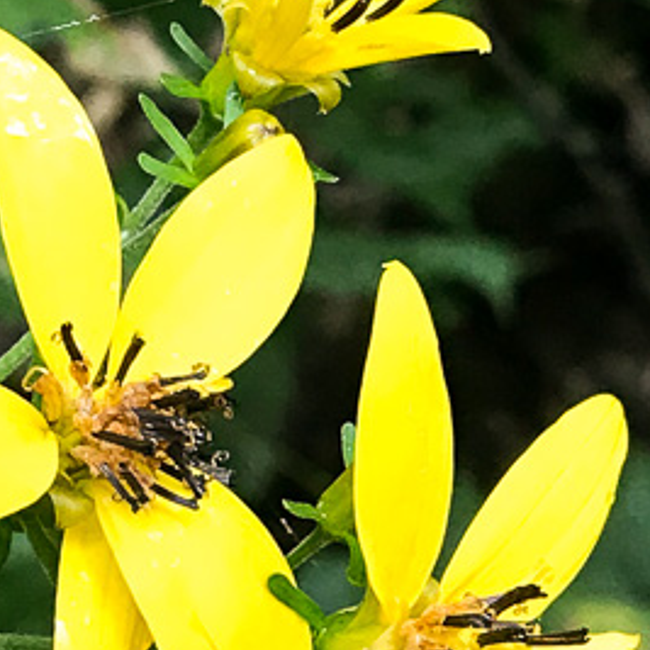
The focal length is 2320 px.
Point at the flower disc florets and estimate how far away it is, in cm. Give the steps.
Position in the image: (135, 427)
Edge pixels: (25, 383), (227, 473)
Size in pixels = sqrt((227 - 25)**2 + (473 - 383)**2) = 221 px
Physical size ~ 1.2 cm
Depth = focal length * physical size / size in pixels = 2320 * 1.2 / 221 = 12.6 cm
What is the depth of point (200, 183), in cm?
13.2
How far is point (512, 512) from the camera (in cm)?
13.7
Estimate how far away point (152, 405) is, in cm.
12.9
